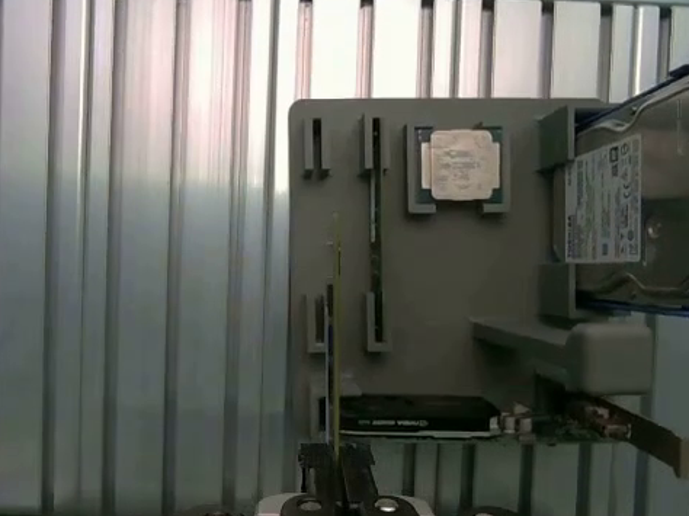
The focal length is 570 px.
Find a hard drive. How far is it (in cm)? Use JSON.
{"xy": [657, 192], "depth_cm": 26.1}
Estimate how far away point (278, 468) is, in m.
0.376
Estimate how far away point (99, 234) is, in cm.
37.0
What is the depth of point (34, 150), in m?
0.368
